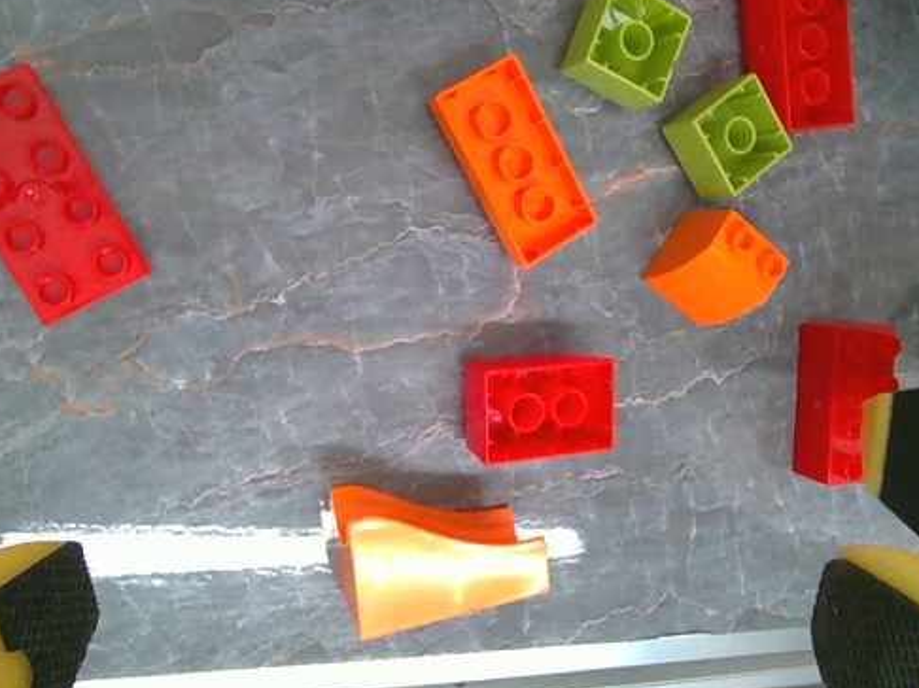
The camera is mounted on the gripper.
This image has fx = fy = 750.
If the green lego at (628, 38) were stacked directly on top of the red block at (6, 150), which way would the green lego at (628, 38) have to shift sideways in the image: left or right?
Left.

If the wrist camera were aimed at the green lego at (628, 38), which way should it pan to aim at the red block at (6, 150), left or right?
Left.

